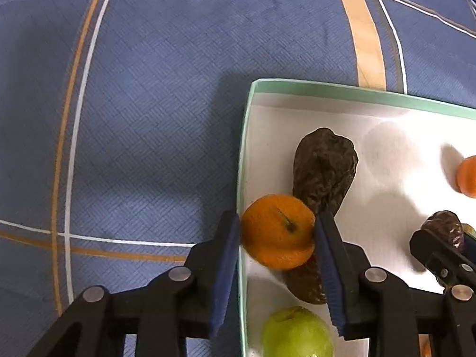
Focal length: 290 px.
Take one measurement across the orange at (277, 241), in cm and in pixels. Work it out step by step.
Real span ≈ 3.5 cm
Opposite edges: (277, 193), (277, 271)
Span in pixels = 271 - 193 = 78 px
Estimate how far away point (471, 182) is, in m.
0.189
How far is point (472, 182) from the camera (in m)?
0.188
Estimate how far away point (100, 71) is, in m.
0.163
